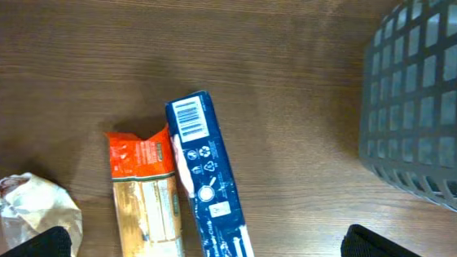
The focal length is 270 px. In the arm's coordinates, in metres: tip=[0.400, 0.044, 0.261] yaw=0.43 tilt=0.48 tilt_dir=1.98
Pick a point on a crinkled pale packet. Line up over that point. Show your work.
Crinkled pale packet: at (33, 206)
Where the gripper would land: (212, 182)
Offset right in the image ≈ -0.220 m
Offset up in the image ≈ -0.036 m
Image right, in the arm's axes = (cos(yaw), sin(yaw)) = (cos(0.43), sin(0.43)) = (0.909, 0.417)
Image up, in the arm's axes = (-sin(yaw), cos(yaw)) = (-0.417, 0.909)
Move = offset right × image right + offset up × image up = -0.220 × (0.909, 0.417) + (-0.036) × (-0.417, 0.909) = (-0.185, -0.124) m
Goal = tip + move = (0.400, 0.044) + (-0.185, -0.124) = (0.215, -0.080) m
Length of the move = √((-0.185)² + (-0.124)²) = 0.223 m
Lined up before moving (within 0.02 m)? 0.223 ≥ 0.02, so no
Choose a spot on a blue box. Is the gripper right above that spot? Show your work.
Blue box: at (200, 153)
Where the gripper would land: (212, 182)
Offset right in the image ≈ -0.013 m
Offset up in the image ≈ 0.032 m
Image right, in the arm's axes = (cos(yaw), sin(yaw)) = (cos(0.43), sin(0.43)) = (0.909, 0.417)
Image up, in the arm's axes = (-sin(yaw), cos(yaw)) = (-0.417, 0.909)
Move = offset right × image right + offset up × image up = -0.013 × (0.909, 0.417) + 0.032 × (-0.417, 0.909) = (-0.025, 0.024) m
Goal = tip + move = (0.400, 0.044) + (-0.025, 0.024) = (0.375, 0.068) m
Length of the move = √((-0.025)² + 0.024²) = 0.035 m
Lined up (within 0.02 m)? 0.035 ≥ 0.02, so no
